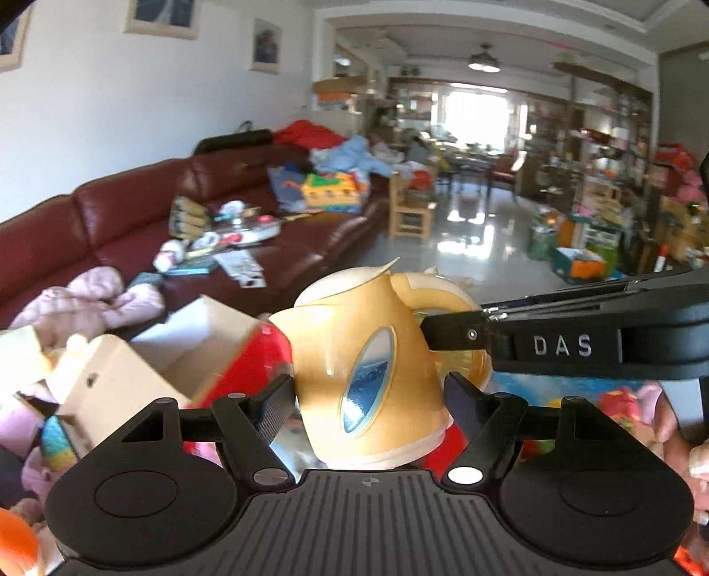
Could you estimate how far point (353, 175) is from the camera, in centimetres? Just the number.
199.9

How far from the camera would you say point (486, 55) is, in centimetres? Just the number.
354.8

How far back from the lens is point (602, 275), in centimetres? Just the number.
213.7

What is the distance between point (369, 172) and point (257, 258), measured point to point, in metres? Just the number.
1.642

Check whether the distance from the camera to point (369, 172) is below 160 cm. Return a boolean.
False

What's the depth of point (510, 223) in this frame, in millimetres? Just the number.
3575

